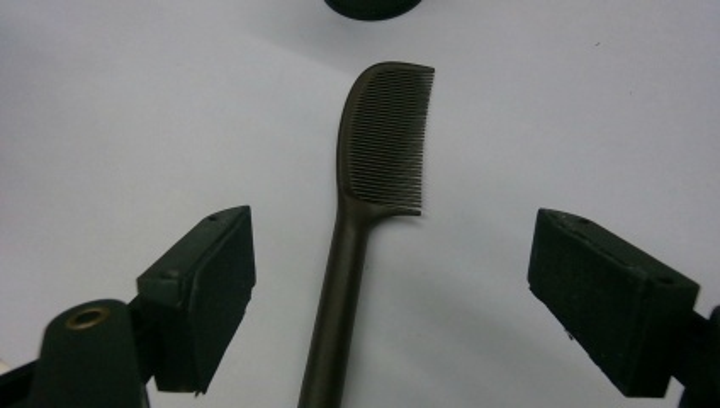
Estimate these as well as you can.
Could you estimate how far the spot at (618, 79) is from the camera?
22.6 cm.
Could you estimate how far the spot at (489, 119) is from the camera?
22.3 cm.
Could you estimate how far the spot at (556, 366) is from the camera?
17.2 cm.
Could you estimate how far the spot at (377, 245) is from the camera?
20.0 cm.
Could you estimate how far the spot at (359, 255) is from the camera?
18.7 cm.
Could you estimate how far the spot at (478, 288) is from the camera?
18.7 cm.
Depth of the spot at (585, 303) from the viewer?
8.0 cm.
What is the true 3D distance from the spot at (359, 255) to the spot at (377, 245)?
1.7 cm.
